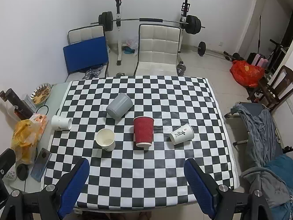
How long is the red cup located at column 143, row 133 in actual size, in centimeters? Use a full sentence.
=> The longest side of the red cup located at column 143, row 133 is approximately 12.6 cm.
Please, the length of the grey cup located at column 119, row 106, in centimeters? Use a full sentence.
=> The length of the grey cup located at column 119, row 106 is about 12.6 cm.
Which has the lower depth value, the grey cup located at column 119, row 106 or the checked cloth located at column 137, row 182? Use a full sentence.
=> In this photo, of the grey cup located at column 119, row 106 and the checked cloth located at column 137, row 182, the one closer to the camera is the checked cloth.
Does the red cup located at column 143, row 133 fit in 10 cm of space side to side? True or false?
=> True
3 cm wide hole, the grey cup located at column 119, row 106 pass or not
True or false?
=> False
